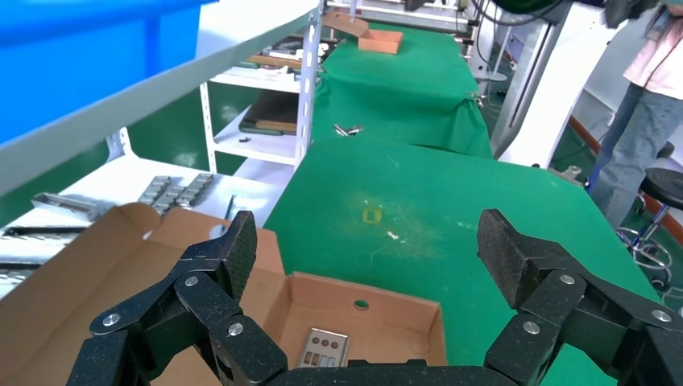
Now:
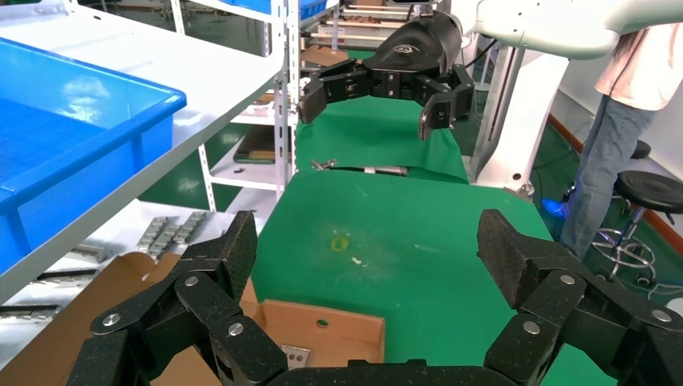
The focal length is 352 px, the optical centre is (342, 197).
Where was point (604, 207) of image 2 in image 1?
[627, 204]
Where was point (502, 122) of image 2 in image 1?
[526, 108]
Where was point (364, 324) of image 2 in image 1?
[414, 308]
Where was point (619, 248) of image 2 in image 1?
[635, 248]
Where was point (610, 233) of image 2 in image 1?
[626, 232]
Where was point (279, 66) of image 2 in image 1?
[315, 4]
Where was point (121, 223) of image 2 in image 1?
[116, 179]
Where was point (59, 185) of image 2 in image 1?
[29, 51]
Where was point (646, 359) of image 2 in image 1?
on the gripper
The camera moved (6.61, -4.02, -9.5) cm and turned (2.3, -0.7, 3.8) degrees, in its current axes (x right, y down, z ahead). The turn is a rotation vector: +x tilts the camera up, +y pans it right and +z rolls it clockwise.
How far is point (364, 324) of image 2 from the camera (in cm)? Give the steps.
In image 1: (414, 308)
Lens distortion: small
With the camera's turn undone = (414, 308) rotated by (-2.3, 0.7, -3.8) degrees = (427, 319)
Parallax in x = 427 - 364 = 63 px
Pixels from centre = 427 - 342 = 85 px
Depth = (focal length · move right - pixels from centre · move ahead) / parallax = (352 · 6.61 - 85 · (-9.5)) / 63 = (2326.72 - (-807.5)) / 63 = 3134.22 / 63 = 49.7 cm
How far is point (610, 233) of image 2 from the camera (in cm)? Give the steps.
In image 1: (626, 232)
Lens distortion: small
With the camera's turn undone = (626, 232) rotated by (-2.3, 0.7, -3.8) degrees = (636, 227)
Parallax in x = 636 - 610 = 26 px
Pixels from centre = 636 - 342 = 294 px
Depth = (focal length · move right - pixels from centre · move ahead) / parallax = (352 · 6.61 - 294 · (-9.5)) / 26 = (2326.72 - (-2793)) / 26 = 5119.72 / 26 = 196.9 cm
